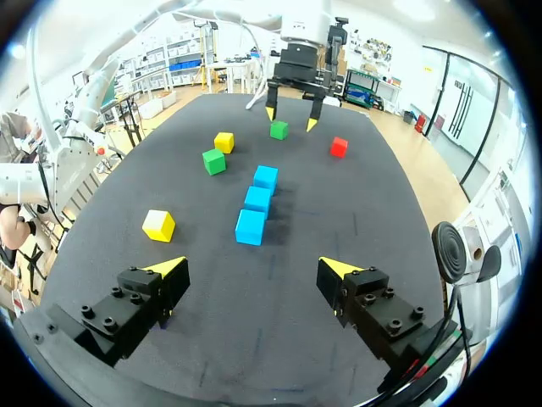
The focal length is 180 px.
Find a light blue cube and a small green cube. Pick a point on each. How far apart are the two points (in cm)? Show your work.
Light blue cube: pixel (251, 222), depth ~ 20.1 cm
Small green cube: pixel (279, 127), depth ~ 36.1 cm
Offset across the image ~ 18.5 cm
Depth offset = 36.1 - 20.1 = 16.0 cm
Total distance = sqrt(offset across the image**2 + depth offset**2) = sqrt(18.5**2 + 16.0**2) = 24.5 cm
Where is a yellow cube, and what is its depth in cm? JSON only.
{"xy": [158, 225], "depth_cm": 19.1}
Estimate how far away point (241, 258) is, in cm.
20.2
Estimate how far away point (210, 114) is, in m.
0.48
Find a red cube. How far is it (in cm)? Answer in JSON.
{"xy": [340, 146], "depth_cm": 33.0}
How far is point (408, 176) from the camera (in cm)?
153.9
